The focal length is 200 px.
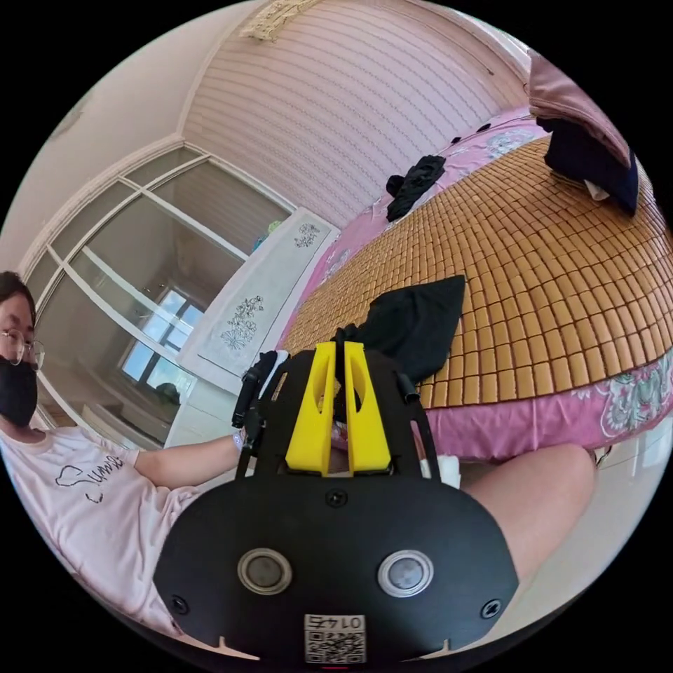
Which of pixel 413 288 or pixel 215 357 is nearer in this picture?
pixel 413 288

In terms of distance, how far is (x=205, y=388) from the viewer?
3.501 feet

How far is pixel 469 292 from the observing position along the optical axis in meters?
0.300

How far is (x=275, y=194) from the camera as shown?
1754 mm

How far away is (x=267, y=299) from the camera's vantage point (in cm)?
132.0

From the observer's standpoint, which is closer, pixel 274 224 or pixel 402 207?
pixel 402 207

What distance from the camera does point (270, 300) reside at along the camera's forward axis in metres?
1.333

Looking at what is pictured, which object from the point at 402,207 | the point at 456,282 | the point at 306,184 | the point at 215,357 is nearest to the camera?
the point at 456,282

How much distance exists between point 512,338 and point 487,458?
0.161 metres

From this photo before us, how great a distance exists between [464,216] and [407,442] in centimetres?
60.4

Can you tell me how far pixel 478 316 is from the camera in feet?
0.864

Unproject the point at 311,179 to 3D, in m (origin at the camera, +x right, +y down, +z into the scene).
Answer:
(-0.244, -1.631, 1.550)

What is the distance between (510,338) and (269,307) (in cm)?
133.3

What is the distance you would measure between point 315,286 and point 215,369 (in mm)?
863

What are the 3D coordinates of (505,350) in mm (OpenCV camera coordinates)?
(224, 9, 203)

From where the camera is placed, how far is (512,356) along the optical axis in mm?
190

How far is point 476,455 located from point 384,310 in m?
0.352

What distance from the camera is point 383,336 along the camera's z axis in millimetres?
418

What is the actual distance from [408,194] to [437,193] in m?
0.176

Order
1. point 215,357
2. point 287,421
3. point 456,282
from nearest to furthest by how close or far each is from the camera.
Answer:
point 287,421 < point 456,282 < point 215,357

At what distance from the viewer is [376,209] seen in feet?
4.161

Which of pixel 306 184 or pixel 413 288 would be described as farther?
pixel 306 184

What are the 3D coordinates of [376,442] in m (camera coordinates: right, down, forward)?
(0.014, 0.035, 0.064)
